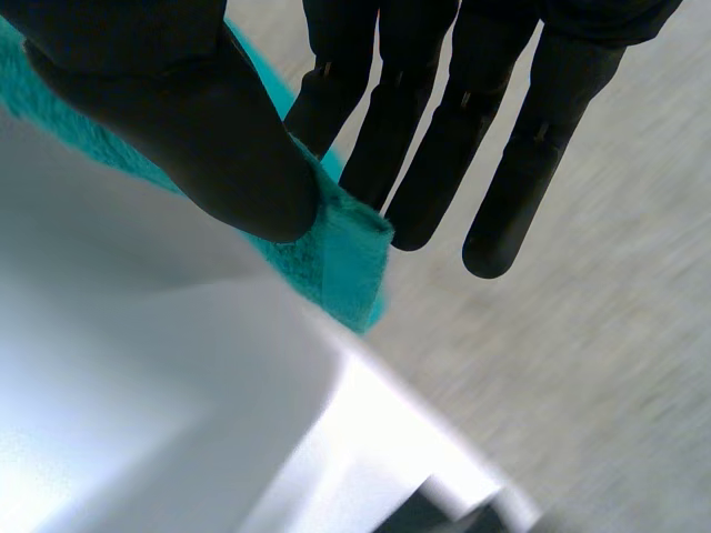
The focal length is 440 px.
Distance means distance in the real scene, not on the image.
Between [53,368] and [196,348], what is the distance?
0.12 meters

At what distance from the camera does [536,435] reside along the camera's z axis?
1.907 feet

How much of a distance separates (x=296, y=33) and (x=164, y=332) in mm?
455

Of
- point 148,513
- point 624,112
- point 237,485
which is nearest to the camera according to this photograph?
point 148,513

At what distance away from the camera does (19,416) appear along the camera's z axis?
245mm

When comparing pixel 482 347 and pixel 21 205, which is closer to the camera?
pixel 21 205

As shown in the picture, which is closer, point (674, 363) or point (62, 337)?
point (62, 337)

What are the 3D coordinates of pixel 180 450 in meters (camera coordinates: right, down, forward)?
(-0.117, 0.128, 0.298)

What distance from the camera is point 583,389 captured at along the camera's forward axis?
1.835 ft

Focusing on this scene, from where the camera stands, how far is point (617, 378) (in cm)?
54.8

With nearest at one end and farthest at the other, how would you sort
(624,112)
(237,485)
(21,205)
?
(237,485), (21,205), (624,112)

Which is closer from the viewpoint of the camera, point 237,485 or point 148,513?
point 148,513

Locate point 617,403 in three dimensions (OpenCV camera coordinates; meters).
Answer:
(0.338, 0.179, 0.551)

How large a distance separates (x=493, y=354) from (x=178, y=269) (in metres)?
0.41

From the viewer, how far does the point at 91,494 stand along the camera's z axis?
0.781 ft

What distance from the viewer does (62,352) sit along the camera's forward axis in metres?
0.30

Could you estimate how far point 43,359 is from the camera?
28.3 cm

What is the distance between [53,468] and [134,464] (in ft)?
0.15

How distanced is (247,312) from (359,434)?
0.18 meters

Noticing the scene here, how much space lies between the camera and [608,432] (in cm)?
55.8

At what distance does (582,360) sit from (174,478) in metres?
0.49

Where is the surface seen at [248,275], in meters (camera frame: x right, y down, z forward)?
(-0.137, 0.017, 0.583)

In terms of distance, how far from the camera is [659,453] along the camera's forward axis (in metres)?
0.55
